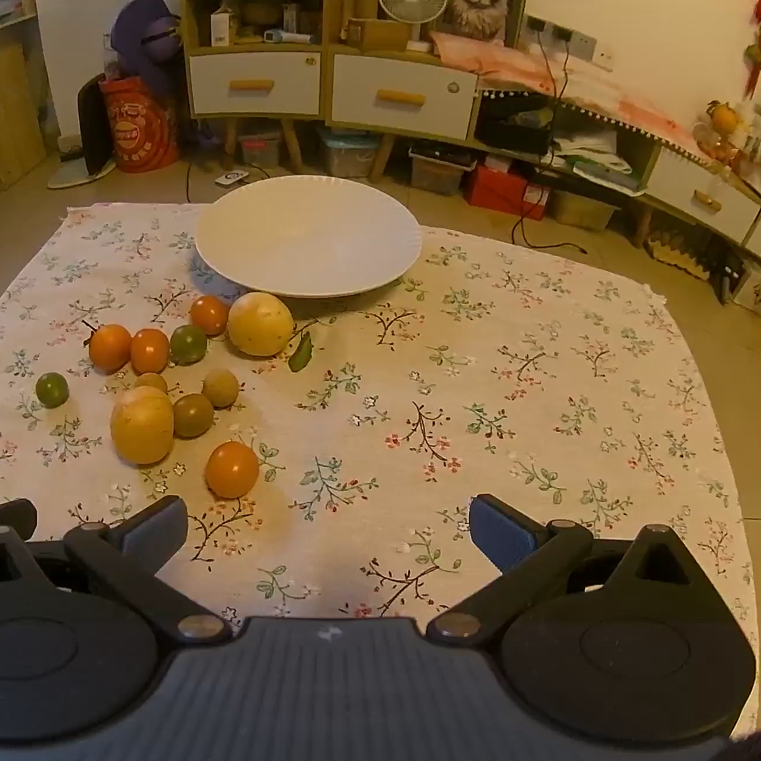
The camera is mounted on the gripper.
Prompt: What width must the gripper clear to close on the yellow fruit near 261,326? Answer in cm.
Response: 5.0 centimetres.

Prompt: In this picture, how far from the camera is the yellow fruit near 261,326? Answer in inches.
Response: 12.4 inches.

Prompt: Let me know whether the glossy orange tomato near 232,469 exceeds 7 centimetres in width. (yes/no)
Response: No.

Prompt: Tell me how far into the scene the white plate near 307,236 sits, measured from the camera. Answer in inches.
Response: 16.8 inches.

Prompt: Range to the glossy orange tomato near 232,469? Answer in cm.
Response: 25.8 centimetres.

